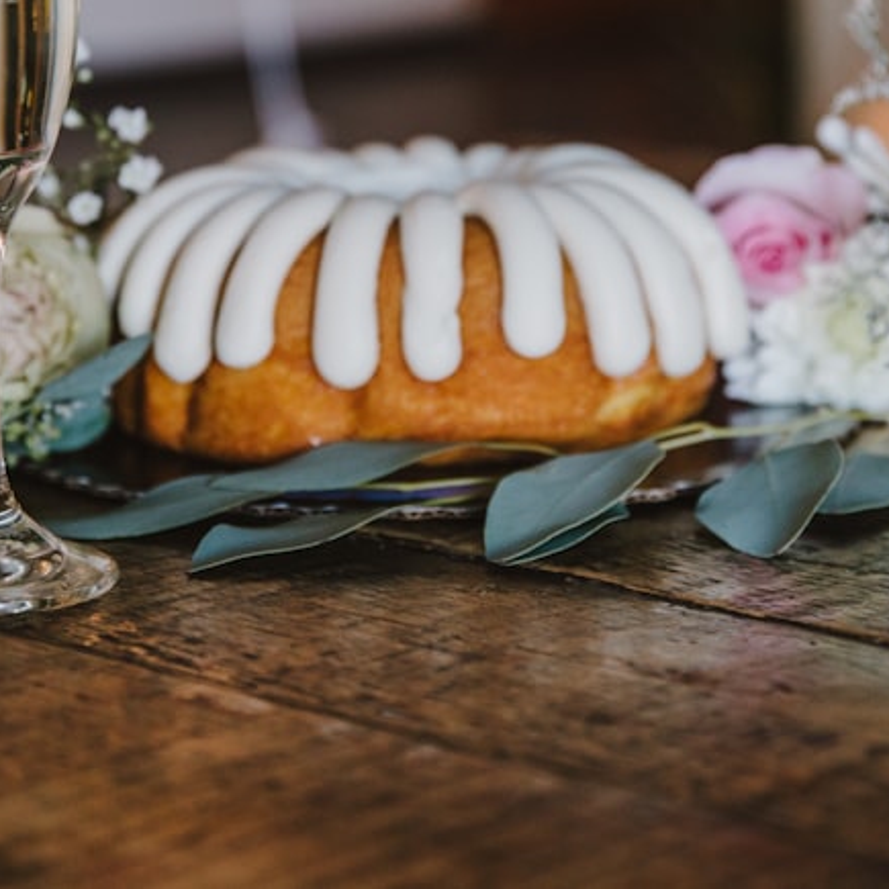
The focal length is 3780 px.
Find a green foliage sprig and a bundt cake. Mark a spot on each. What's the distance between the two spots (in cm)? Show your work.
Green foliage sprig: at (520, 493), depth: about 106.0 cm
Bundt cake: at (417, 297), depth: about 113.8 cm
Offset across the image: about 6.1 cm
Depth offset = 113.8 - 106.0 = 7.8 cm
Total distance = sqrt(offset across the image^2 + depth offset^2) = sqrt(6.1^2 + 7.8^2) = 9.9 cm
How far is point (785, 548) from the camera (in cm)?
105.0
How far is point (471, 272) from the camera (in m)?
1.154
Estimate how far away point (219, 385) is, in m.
1.150
